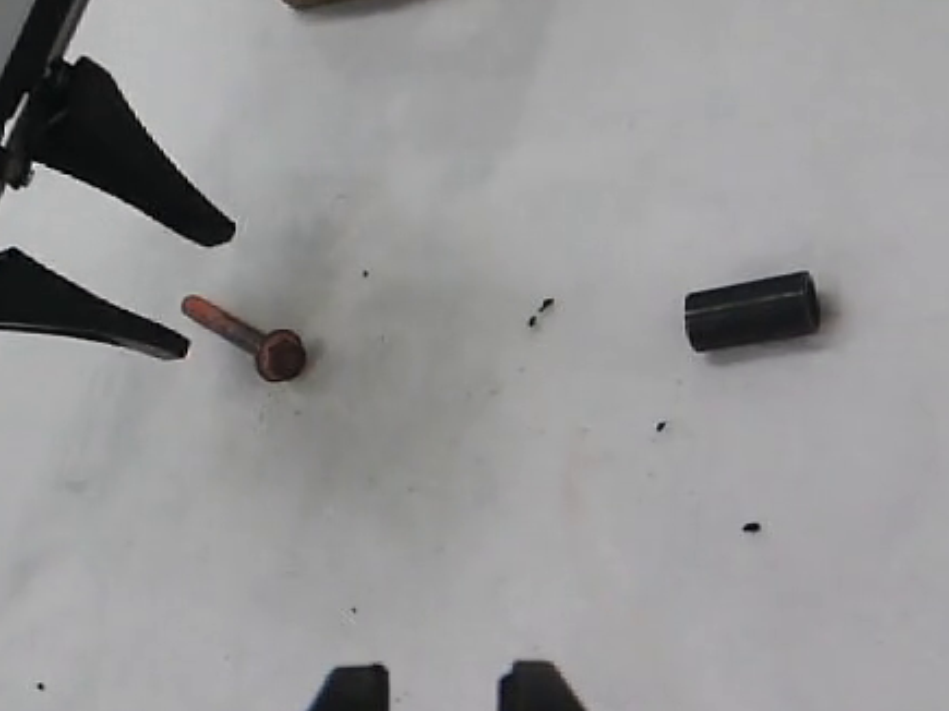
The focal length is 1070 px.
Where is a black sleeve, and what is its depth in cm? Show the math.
Location: (751, 308)
Edges: (686, 326), (819, 301)
Apparent size = √((819 − 686)² + (326 − 301)²) = 135 px
True size ≈ 3.7 cm
Depth = focal length × true size ÷ apparent size = 1070 × 3.7 ÷ 135 = 29.3 cm
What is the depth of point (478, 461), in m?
0.35
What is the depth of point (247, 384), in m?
0.42
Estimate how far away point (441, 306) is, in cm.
38.3
